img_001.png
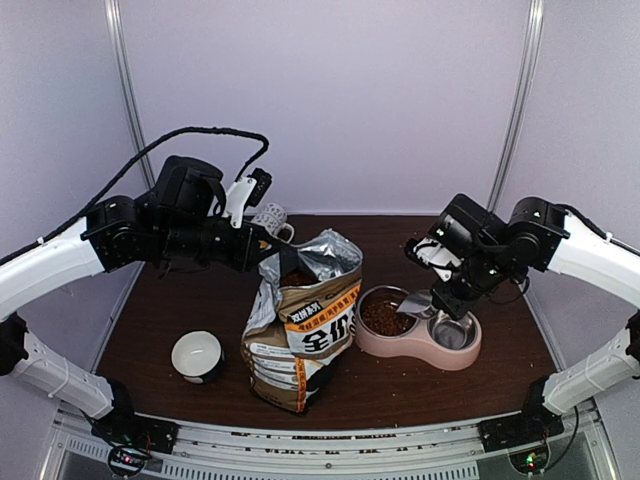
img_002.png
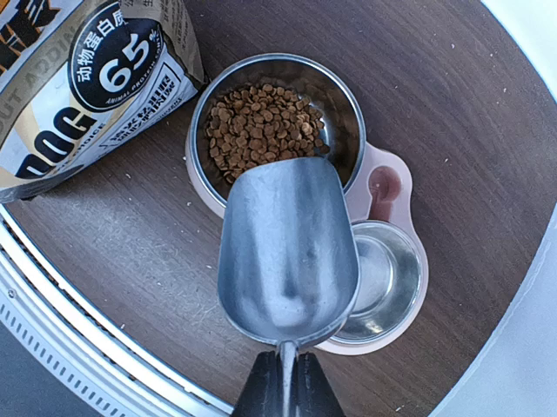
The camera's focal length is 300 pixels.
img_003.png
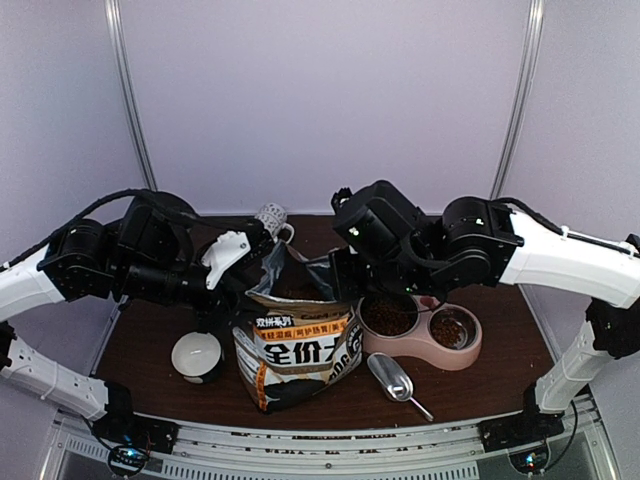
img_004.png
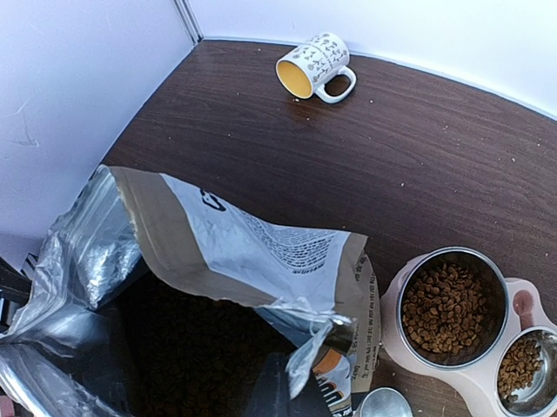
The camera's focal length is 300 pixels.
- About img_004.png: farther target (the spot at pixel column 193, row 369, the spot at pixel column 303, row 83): The spot at pixel column 303, row 83
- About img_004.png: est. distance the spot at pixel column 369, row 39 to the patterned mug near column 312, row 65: 197 mm
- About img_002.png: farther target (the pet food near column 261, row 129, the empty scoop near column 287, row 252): The pet food
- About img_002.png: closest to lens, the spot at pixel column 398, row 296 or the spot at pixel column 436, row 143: The spot at pixel column 398, row 296
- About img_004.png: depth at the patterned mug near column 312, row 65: 461 mm
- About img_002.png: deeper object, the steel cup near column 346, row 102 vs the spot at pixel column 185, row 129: The spot at pixel column 185, row 129
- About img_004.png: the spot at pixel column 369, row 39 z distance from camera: 542 mm
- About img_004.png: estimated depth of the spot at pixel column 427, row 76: 512 mm
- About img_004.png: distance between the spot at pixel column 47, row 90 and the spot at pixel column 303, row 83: 516 mm
